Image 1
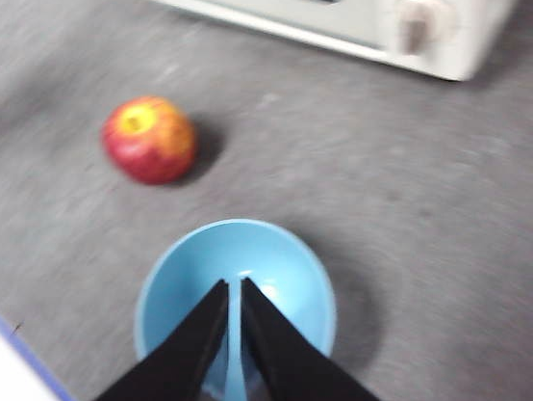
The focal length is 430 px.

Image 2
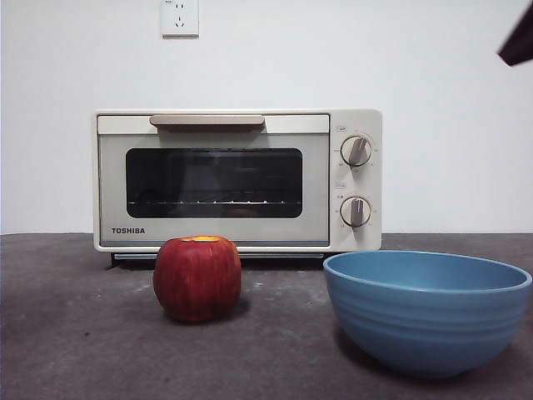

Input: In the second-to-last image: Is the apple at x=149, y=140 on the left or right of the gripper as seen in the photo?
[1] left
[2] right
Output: 1
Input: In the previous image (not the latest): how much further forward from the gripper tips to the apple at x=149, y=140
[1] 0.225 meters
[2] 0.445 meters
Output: 1
